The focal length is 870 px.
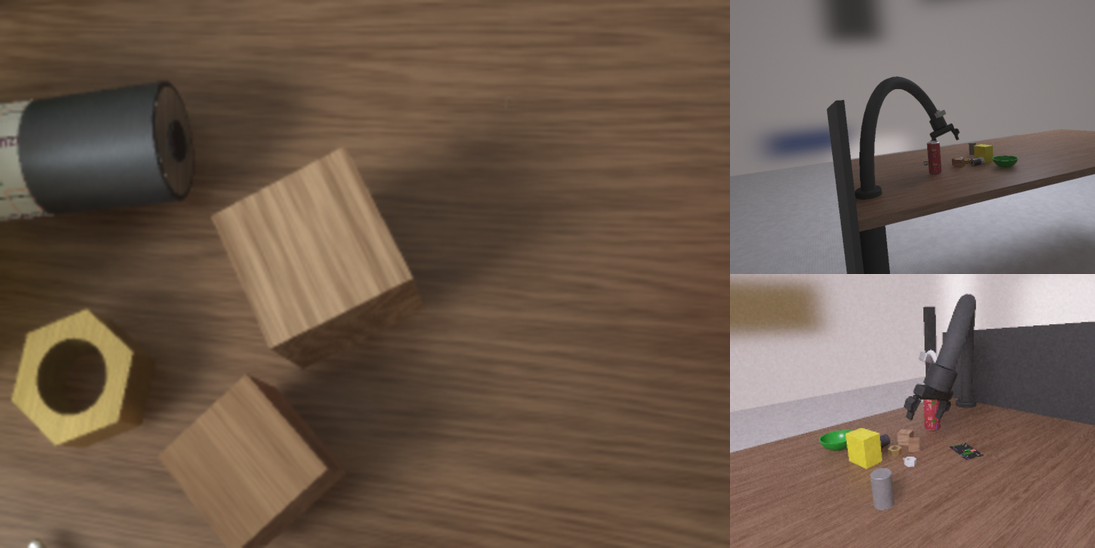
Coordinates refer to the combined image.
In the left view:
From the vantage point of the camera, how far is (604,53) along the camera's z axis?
24.3 centimetres

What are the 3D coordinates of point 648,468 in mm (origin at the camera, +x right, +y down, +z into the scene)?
(66, 46, 217)

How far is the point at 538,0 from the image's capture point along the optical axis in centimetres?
24.9

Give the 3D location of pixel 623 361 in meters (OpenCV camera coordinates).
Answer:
(0.062, 0.021, 0.223)

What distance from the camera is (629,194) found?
0.764 feet

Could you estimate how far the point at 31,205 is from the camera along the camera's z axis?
234 millimetres

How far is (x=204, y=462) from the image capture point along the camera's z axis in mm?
202

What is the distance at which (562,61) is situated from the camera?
24.4 centimetres

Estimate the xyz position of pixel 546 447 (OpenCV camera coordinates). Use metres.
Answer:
(0.044, 0.043, 0.221)

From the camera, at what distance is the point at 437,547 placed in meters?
0.22

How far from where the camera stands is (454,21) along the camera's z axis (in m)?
0.25

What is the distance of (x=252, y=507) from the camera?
0.649 feet

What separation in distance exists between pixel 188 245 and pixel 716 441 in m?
0.14
